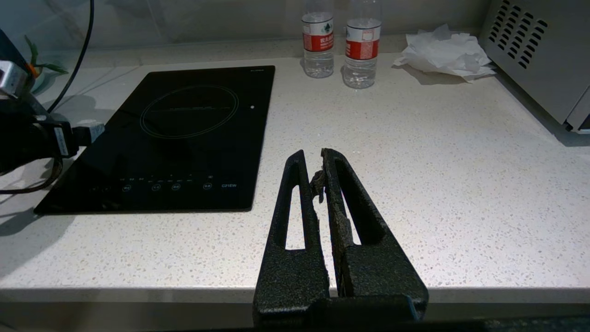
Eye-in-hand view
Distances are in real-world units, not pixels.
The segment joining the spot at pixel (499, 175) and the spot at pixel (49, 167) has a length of 69.1 centimetres.
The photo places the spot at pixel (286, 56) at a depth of 72.1 centimetres.
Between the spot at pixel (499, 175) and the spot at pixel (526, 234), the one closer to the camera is the spot at pixel (526, 234).
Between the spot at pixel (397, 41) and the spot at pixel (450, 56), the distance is 14.1 centimetres.
